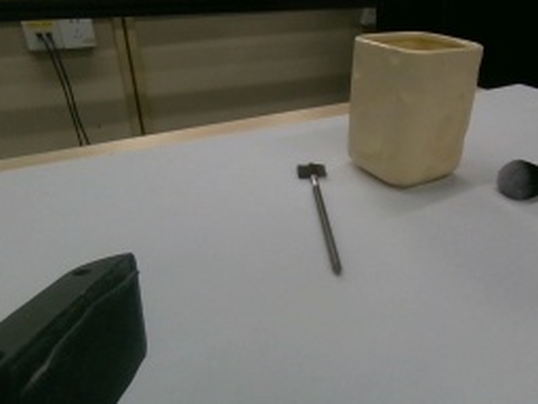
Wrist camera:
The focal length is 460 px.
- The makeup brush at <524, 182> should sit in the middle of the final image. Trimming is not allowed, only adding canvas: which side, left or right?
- right
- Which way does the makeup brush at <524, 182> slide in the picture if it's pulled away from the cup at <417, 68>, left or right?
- right
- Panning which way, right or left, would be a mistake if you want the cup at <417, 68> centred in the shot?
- left
